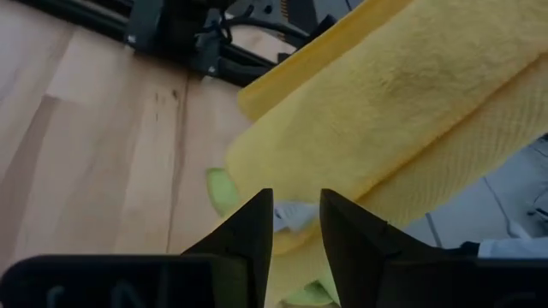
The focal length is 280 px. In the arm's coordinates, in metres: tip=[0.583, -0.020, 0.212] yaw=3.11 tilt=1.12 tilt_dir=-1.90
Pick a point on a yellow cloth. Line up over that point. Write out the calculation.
Yellow cloth: at (402, 112)
Spot straight below the gripper: (167, 305)
Gap right in the picture ≈ 0.036 m
Gap up in the picture ≈ 0.042 m
Picture right, in the arm's axes = (cos(yaw), sin(yaw)) = (cos(3.11), sin(3.11)) = (-1.000, 0.032)
Picture up, in the arm's axes = (-sin(yaw), cos(yaw)) = (-0.032, -1.000)
Move = gap right × picture right + gap up × picture up = 0.036 × (-1.000, 0.032) + 0.042 × (-0.032, -1.000) = (-0.037, -0.041) m
Target = tip + move = (0.583, -0.020) + (-0.037, -0.041) = (0.546, -0.061) m
Length of the move = √((-0.037)² + (-0.041)²) = 0.055 m
Lined up already (within 0.02 m)? 0.055 ≥ 0.02, so no
